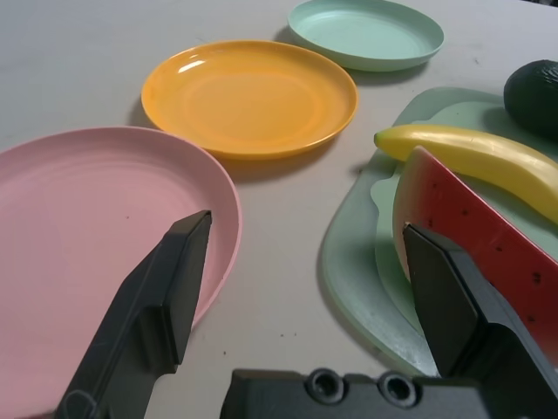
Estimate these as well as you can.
pixel <447, 23> z-depth ... 48.2cm
viewer distance to pixel <98, 127> ... 24.2cm
pixel <51, 295> distance from lens ... 19.1cm
pixel <506, 167> camera distance ... 24.6cm
